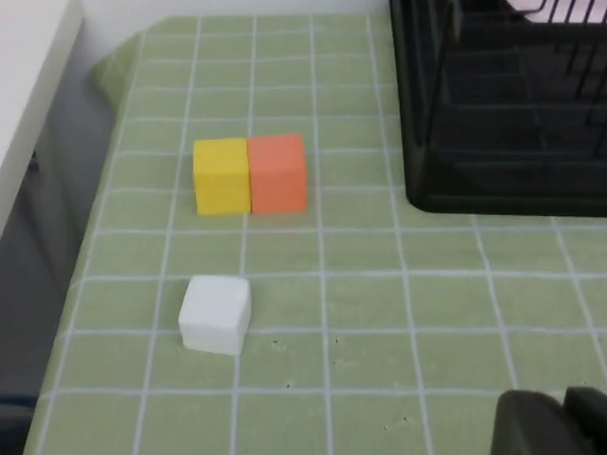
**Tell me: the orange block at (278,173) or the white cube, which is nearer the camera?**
the white cube

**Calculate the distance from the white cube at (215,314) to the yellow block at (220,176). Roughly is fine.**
approx. 111 millimetres

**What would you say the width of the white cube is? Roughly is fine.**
approx. 40 millimetres

